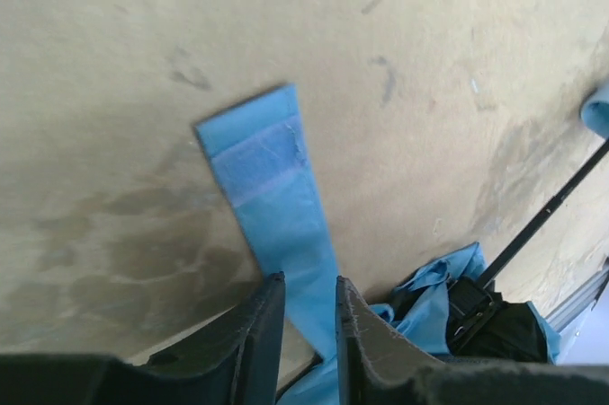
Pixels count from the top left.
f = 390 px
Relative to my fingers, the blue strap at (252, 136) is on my left.
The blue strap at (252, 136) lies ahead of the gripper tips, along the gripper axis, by 1 centimeter.
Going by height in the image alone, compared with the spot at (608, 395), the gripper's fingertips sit higher.
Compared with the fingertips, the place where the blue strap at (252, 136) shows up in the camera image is higher.
